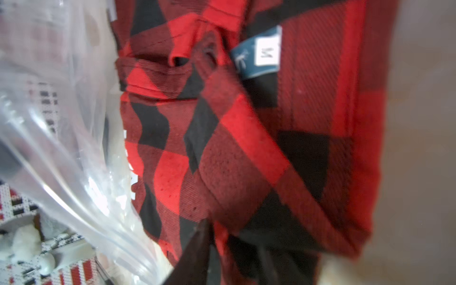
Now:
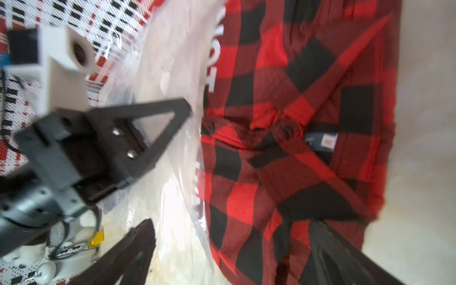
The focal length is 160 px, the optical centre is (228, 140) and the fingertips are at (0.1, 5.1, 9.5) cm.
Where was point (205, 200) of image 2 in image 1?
[139, 177]
